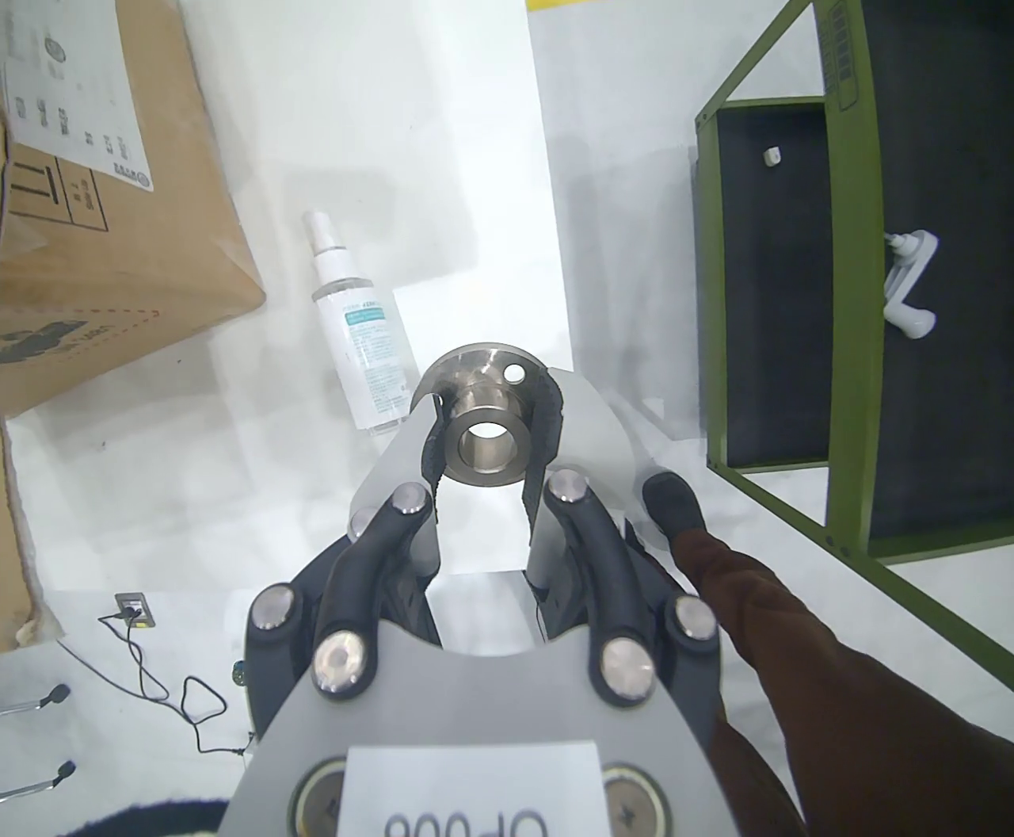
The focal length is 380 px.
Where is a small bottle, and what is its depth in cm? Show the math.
Pixel: (371, 370)
Opposite edges: (324, 329), (384, 309)
Apparent size = sqrt((384 - 324)^2 + (329 - 309)^2) = 63 px
Physical size ≈ 3.8 cm
Depth = focal length * physical size / apparent size = 380 * 3.8 / 63 = 22.9 cm
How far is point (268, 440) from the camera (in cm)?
28.7
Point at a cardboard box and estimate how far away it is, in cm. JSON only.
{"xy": [111, 271], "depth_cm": 15.5}
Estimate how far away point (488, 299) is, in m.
0.25
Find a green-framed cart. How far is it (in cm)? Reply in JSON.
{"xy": [765, 262], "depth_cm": 65.7}
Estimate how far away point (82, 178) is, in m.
0.14
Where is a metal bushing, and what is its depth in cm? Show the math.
Pixel: (484, 382)
Opposite edges: (462, 482), (484, 343)
Apparent size = sqrt((484 - 462)^2 + (482 - 343)^2) = 141 px
Physical size ≈ 4.9 cm
Depth = focal length * physical size / apparent size = 380 * 4.9 / 141 = 13.2 cm
